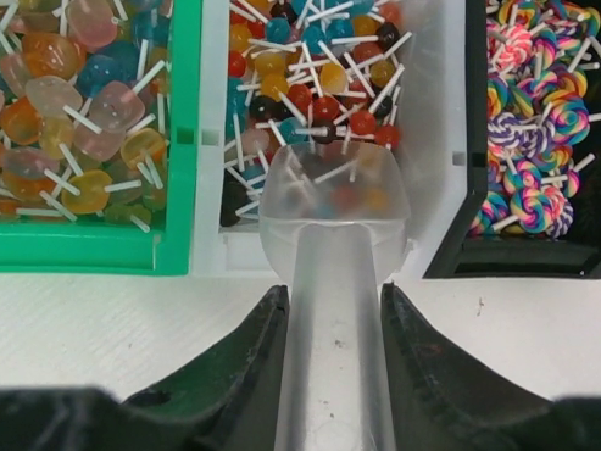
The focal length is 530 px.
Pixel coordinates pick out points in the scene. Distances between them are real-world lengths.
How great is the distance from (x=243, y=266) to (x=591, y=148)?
0.220 metres

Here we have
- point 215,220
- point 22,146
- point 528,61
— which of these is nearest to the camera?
point 215,220

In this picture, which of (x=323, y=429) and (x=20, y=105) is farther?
(x=20, y=105)

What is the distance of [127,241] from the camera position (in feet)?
0.779

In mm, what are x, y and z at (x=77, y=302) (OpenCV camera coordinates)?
(-111, 39, 272)

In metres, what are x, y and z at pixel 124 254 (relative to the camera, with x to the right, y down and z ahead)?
(-0.078, 0.013, 0.240)

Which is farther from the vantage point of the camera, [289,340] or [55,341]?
[55,341]

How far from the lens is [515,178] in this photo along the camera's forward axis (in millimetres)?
302

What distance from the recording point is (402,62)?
28.4 centimetres

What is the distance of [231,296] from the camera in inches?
11.31

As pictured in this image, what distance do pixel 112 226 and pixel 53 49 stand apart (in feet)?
0.280

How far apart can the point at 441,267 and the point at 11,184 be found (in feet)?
0.689

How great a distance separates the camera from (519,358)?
0.321 m

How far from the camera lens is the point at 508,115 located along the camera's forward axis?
0.987 feet

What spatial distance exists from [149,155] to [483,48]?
0.163 m

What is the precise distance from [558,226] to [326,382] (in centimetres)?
25.0

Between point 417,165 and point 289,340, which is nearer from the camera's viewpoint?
point 289,340

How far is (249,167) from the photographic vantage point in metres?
0.267

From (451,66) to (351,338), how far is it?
167 millimetres

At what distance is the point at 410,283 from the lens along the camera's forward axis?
31.0 centimetres

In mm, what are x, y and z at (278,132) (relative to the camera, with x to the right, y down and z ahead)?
(-11, -48, 273)

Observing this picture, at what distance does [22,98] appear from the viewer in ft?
0.811

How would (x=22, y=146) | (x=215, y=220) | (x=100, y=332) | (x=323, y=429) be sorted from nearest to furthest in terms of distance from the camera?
(x=323, y=429) → (x=215, y=220) → (x=22, y=146) → (x=100, y=332)
